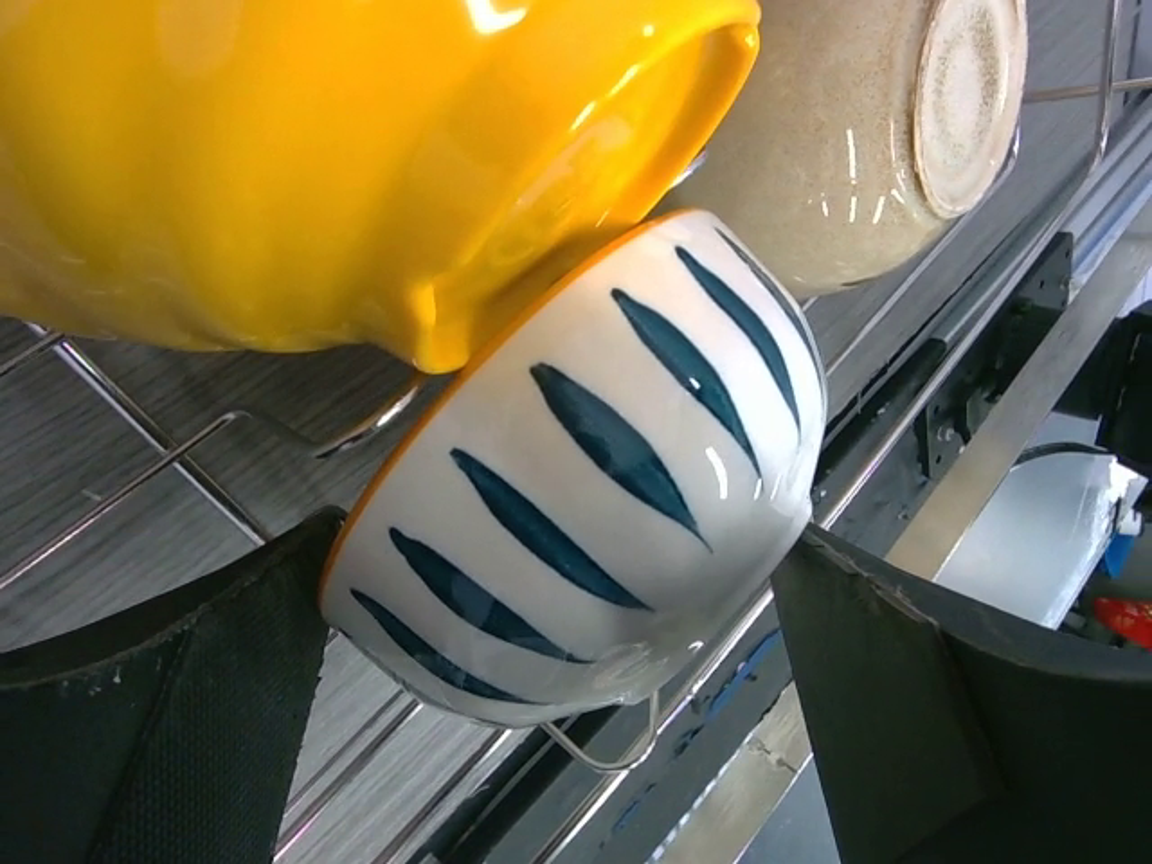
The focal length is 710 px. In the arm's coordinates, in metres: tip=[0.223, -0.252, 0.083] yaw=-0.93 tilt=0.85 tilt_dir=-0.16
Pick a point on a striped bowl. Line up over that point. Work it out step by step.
Striped bowl: at (598, 494)
Spot straight below the gripper: (407, 438)
Gap right in the picture ≈ -0.027 m (measured in the arm's xy plane; from this camera angle, the point appears right of the landing spot)
Gap up in the picture ≈ 0.028 m (measured in the arm's xy plane; from this camera angle, the point appears below the landing spot)
Picture right, in the arm's axes = (cos(yaw), sin(yaw)) = (cos(-0.93), sin(-0.93)) = (0.598, -0.802)
Picture up, in the arm's axes = (-sin(yaw), cos(yaw)) = (0.802, 0.598)
Move = gap right × picture right + gap up × picture up = -0.027 × (0.598, -0.802) + 0.028 × (0.802, 0.598) = (0.006, 0.038) m
New position = tip + move = (0.223, -0.252) + (0.006, 0.038) = (0.229, -0.214) m
Length of the move = √(0.006² + 0.038²) = 0.038 m
Lined up before moving (within 0.02 m)? 0.038 ≥ 0.02, so no
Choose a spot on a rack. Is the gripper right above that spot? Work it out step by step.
Rack: at (362, 751)
Spot straight below the gripper: (407, 438)
Gap right in the picture ≈ -0.023 m
Gap up in the picture ≈ -0.100 m
Picture right, in the arm's axes = (cos(yaw), sin(yaw)) = (cos(-0.93), sin(-0.93)) = (0.598, -0.802)
Picture up, in the arm's axes = (-sin(yaw), cos(yaw)) = (0.802, 0.598)
Move = gap right × picture right + gap up × picture up = -0.023 × (0.598, -0.802) + (-0.100) × (0.802, 0.598) = (-0.094, -0.041) m
New position = tip + move = (0.223, -0.252) + (-0.094, -0.041) = (0.129, -0.293) m
Length of the move = √((-0.094)² + (-0.041)²) = 0.103 m
Lined up (within 0.02 m)? 0.103 ≥ 0.02, so no
